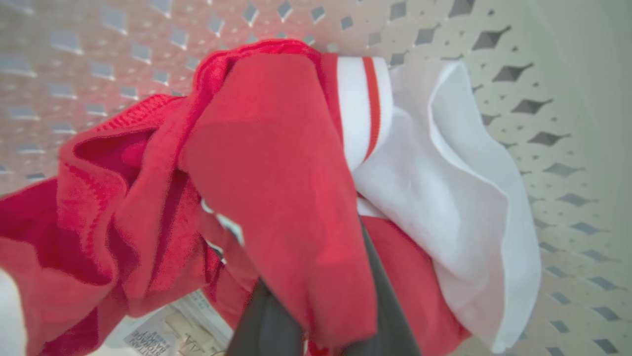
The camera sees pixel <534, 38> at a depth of 6.0 cm.
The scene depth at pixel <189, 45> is 6.9 cm.
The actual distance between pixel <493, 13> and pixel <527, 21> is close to 0.8 cm.
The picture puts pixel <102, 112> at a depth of 7.2 cm.
